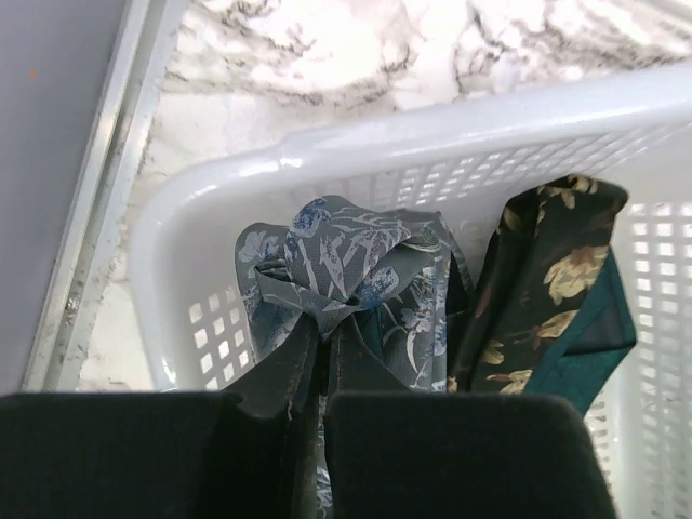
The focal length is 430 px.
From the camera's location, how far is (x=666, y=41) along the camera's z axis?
23.0 cm

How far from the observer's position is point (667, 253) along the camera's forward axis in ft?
0.714

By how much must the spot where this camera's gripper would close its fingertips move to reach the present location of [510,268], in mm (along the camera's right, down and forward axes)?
(79, -17, 42)

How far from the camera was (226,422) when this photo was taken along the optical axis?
0.038 metres

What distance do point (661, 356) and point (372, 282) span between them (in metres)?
0.211

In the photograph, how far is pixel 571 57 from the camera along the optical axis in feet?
0.760

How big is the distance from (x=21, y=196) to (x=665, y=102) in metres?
0.300

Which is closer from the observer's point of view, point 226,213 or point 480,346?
point 226,213

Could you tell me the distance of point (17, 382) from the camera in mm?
271

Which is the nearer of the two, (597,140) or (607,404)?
(597,140)

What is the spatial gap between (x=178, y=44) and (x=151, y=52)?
1.7 centimetres

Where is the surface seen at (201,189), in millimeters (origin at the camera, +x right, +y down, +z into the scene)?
(-50, -25, 142)

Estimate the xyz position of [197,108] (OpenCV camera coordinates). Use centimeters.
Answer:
(-8.6, -8.8, 23.7)

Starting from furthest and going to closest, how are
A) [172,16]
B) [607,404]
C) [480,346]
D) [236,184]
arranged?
[607,404] → [172,16] → [480,346] → [236,184]

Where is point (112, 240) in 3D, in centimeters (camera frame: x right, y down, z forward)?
(-14.1, -1.4, 25.0)

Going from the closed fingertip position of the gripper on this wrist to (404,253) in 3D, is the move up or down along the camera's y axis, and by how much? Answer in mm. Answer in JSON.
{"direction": "up", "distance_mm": 22}

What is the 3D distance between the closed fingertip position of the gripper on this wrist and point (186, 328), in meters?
0.060

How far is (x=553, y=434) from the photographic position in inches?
1.25

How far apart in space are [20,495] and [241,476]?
0.79 inches

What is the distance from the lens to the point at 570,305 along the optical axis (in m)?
0.186

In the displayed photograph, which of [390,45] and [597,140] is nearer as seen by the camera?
[597,140]

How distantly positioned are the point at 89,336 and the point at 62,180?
0.316 feet

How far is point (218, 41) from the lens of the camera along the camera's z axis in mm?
231

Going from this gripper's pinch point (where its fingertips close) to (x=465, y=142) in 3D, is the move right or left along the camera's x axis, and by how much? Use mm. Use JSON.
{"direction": "right", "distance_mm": 45}

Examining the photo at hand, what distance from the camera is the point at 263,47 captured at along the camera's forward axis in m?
0.232

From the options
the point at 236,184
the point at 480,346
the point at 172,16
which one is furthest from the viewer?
the point at 172,16

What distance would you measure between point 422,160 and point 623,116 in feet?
0.214
